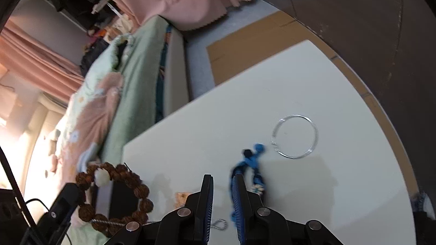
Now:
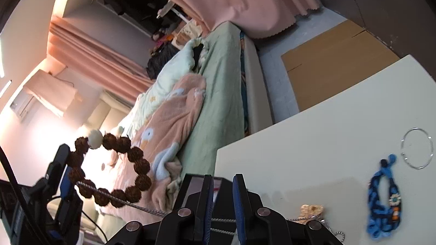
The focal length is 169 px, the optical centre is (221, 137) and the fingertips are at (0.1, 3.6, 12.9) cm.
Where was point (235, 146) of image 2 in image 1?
[138, 141]
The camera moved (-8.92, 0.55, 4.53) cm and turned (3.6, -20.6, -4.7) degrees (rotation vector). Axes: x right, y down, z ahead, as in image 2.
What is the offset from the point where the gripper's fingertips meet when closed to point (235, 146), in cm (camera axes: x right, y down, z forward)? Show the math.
Match in image 1: (138, 141)
Lens distortion: too large to triangulate
Depth by eye ≈ 33.8 cm
Right of the camera = (x - centre x) × depth / focal length = (235 - 221) × 33.8 / 169 = 2.8 cm
Down from the camera = (y - centre y) × depth / focal length = (146 - 137) × 33.8 / 169 = 1.8 cm
From the fingertips = (right, down, depth) - fingertips = (2.8, 1.8, 33.8) - (0.1, 3.6, 12.9) = (2.7, -1.8, 20.9) cm
Would the fingertips close on that exact spot? no
